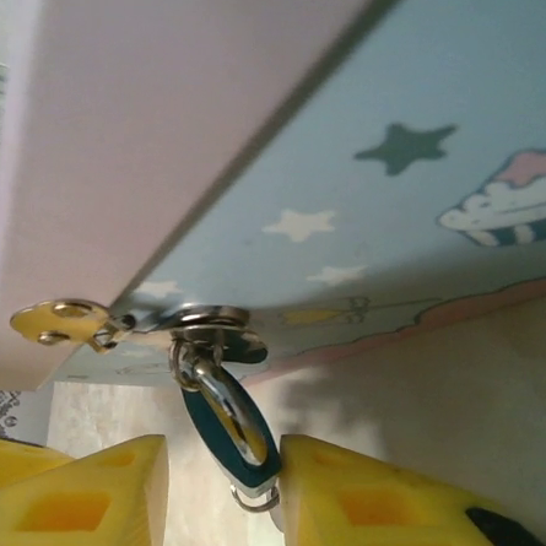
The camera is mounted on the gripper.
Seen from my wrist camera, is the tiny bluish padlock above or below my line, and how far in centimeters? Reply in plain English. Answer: The up/down offset of the tiny bluish padlock from the tool axis, in the gripper frame, is 1.0 cm up.
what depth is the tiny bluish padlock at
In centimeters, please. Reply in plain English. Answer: As far as I can tell, the tiny bluish padlock is 8.7 cm from the camera.
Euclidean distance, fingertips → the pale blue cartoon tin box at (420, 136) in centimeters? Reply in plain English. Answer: The pale blue cartoon tin box sits 7.3 cm from the gripper's fingertips.
